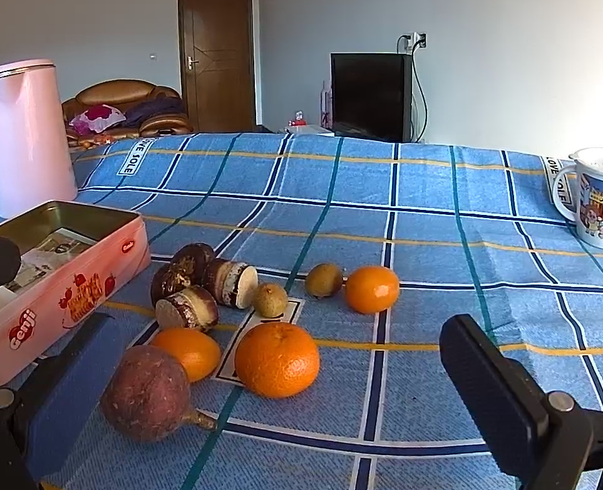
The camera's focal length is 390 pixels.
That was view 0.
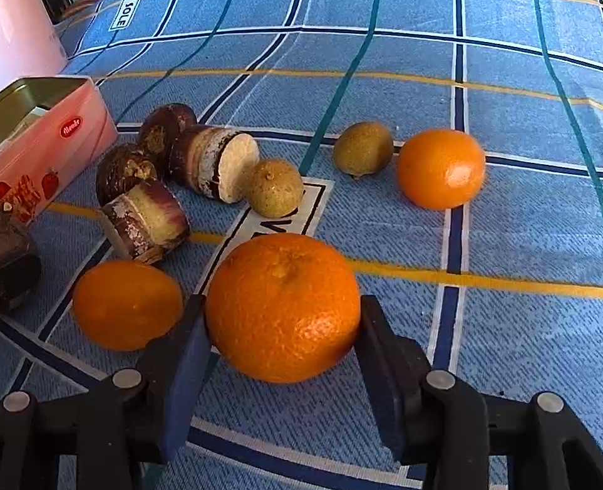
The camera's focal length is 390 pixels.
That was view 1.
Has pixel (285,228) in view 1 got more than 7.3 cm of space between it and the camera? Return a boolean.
True

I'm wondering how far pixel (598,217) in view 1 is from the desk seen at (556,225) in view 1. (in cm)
2.7 cm

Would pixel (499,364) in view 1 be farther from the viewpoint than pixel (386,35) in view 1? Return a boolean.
False

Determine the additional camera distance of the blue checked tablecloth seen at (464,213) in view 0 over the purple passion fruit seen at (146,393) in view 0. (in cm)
27.0 cm

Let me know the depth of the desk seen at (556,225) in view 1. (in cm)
14.5 cm

